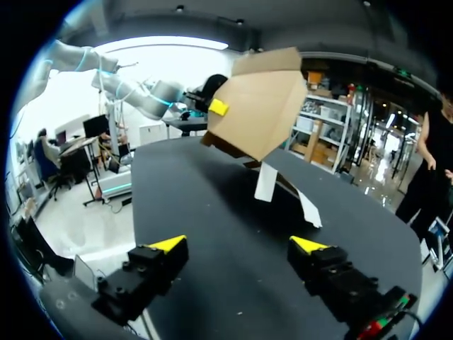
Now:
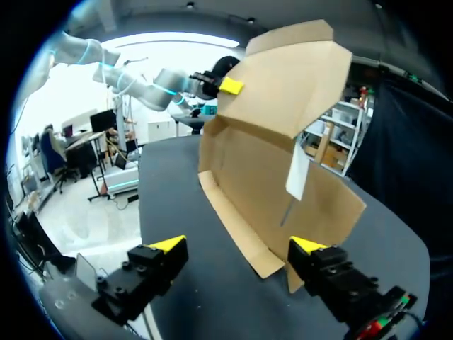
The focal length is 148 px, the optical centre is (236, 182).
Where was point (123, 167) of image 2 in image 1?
[116, 171]
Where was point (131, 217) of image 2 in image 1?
[126, 220]
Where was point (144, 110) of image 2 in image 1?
[136, 115]
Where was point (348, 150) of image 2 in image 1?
[338, 146]
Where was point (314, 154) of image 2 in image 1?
[304, 152]
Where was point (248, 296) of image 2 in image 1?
[222, 271]
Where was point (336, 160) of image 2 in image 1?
[326, 157]
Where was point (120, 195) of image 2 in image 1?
[115, 199]
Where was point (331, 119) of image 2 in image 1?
[320, 117]
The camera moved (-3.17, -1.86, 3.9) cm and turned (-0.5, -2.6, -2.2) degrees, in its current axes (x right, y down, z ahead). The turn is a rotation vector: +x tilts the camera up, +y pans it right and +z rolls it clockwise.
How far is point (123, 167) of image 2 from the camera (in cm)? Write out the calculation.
In image 1: (116, 171)
Lens distortion: too large to triangulate
Depth: about 126.5 cm
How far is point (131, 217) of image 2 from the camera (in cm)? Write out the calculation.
In image 1: (126, 220)
Lens distortion: too large to triangulate
Depth: about 114.3 cm
